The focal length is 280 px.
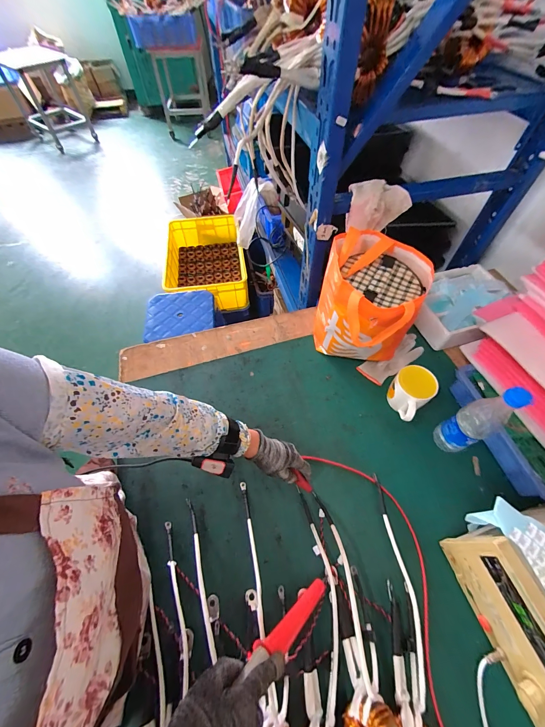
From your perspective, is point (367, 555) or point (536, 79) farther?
point (536, 79)

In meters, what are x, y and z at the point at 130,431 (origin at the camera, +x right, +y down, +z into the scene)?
(-0.171, 0.082, 0.339)

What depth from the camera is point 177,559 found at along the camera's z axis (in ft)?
1.692

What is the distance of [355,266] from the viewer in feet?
2.035

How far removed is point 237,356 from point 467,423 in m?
0.538

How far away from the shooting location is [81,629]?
191mm

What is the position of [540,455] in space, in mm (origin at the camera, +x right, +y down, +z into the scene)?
(543, 187, 567)

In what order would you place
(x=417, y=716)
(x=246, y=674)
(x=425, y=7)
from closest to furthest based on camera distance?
(x=246, y=674) < (x=417, y=716) < (x=425, y=7)

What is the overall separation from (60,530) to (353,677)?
1.537 ft

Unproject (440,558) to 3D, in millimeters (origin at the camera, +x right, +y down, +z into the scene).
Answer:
(323, 375, 538)

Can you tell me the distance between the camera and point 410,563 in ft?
1.635

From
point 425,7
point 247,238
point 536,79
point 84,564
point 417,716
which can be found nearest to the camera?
point 84,564

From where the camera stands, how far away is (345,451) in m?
0.642

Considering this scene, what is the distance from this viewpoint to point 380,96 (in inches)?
21.68

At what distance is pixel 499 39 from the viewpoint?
23.46 inches

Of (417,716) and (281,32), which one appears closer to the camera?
(417,716)

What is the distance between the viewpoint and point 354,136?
607mm

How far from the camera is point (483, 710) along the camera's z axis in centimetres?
43.2

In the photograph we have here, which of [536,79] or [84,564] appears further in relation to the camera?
[536,79]

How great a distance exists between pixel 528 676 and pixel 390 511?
0.824 ft

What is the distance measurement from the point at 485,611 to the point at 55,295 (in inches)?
94.82

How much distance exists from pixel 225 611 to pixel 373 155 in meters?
1.647

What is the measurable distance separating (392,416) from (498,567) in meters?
0.320
